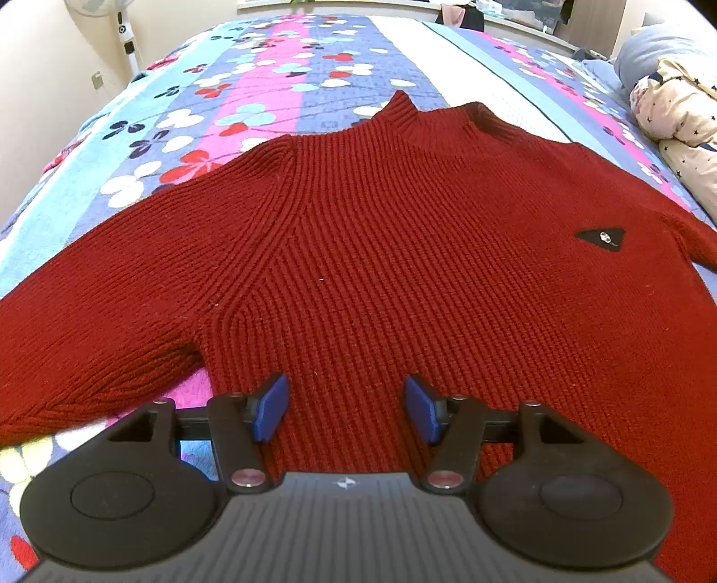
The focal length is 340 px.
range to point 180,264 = 19cm
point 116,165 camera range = 30cm
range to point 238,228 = 20cm
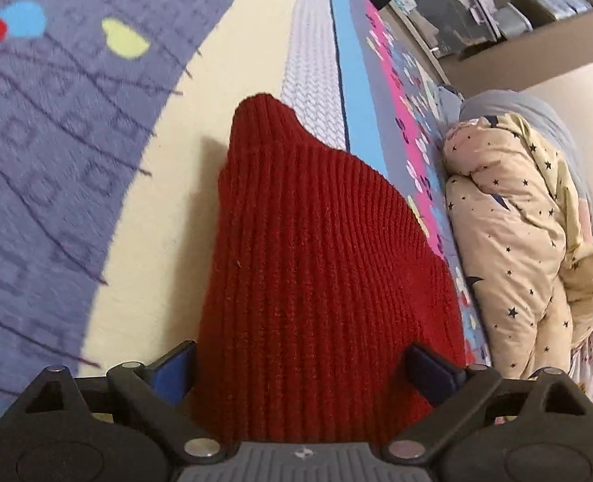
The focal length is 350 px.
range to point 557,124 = 80cm
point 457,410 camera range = 7cm
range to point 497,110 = 89cm
